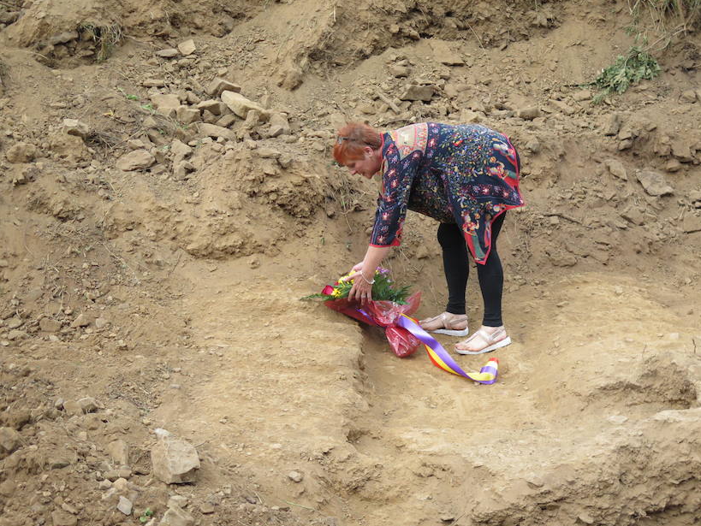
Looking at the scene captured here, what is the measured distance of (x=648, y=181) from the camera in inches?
217

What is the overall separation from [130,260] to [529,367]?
7.88ft

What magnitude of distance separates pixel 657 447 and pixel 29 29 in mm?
5022

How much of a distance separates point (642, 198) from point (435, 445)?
3158mm

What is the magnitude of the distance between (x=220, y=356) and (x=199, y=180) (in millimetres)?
1383

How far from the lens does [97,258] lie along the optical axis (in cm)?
422

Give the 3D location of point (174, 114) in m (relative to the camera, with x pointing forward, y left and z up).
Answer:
(5.19, 1.28, 1.08)

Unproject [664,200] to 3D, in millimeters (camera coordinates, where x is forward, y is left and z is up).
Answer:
(5479, -2387, 475)

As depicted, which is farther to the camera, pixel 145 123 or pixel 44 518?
pixel 145 123

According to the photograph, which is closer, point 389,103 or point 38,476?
point 38,476

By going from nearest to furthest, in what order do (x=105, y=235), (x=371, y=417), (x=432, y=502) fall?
(x=432, y=502), (x=371, y=417), (x=105, y=235)

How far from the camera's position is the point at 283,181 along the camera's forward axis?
4.65 meters

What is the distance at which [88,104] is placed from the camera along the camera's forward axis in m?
5.03

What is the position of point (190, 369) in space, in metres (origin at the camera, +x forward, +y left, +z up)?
(3.66, 0.82, -0.54)

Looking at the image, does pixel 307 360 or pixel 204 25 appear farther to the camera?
pixel 204 25

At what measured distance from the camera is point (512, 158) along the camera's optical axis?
3.91 m

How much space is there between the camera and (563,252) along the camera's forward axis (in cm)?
515

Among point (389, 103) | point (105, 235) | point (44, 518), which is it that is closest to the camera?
point (44, 518)

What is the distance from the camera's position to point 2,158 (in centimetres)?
448

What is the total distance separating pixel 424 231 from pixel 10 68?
317cm

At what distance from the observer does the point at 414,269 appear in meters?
4.92

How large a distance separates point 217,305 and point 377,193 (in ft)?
5.36

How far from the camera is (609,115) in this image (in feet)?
18.8
